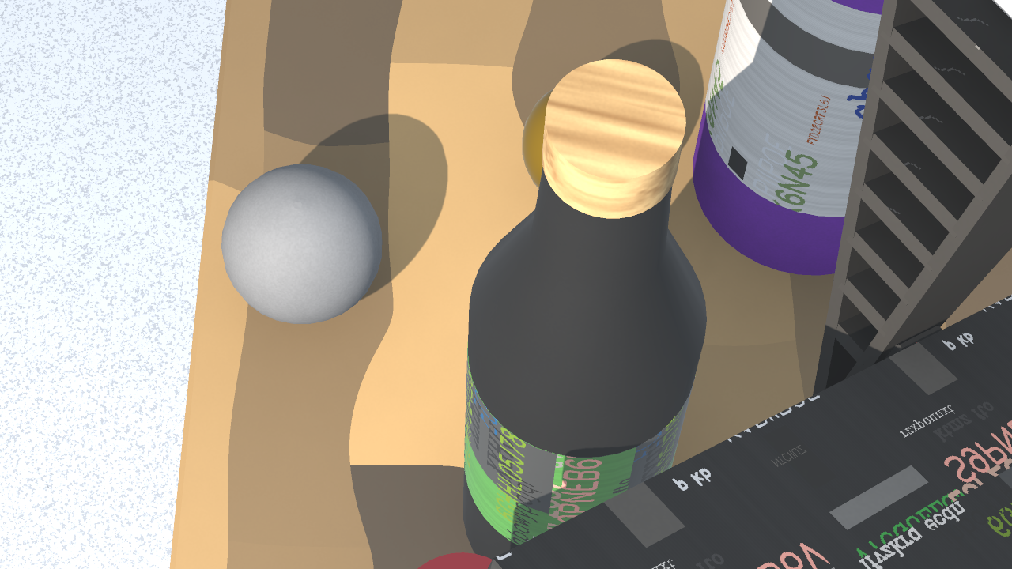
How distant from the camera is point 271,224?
64.6cm

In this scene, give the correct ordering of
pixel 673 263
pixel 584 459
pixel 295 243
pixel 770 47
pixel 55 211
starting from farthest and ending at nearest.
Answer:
pixel 55 211 → pixel 295 243 → pixel 770 47 → pixel 584 459 → pixel 673 263

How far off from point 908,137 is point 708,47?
1.352 feet

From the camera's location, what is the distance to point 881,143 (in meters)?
0.327

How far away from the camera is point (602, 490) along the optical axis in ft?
1.851

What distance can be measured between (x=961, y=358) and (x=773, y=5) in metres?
0.255

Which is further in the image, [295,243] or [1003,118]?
[295,243]

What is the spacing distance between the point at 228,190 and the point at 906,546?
42.9 cm

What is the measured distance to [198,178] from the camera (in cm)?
150.6

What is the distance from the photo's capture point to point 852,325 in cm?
35.1

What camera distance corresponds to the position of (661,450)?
0.562 meters

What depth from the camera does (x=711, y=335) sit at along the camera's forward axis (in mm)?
687

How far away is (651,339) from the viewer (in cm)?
50.8

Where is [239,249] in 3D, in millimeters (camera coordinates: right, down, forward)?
(-82, -11, 651)

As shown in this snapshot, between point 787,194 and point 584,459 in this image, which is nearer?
point 584,459

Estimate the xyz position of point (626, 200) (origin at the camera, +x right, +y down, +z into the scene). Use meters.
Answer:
(0.026, -0.018, 0.454)

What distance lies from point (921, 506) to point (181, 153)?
4.063ft
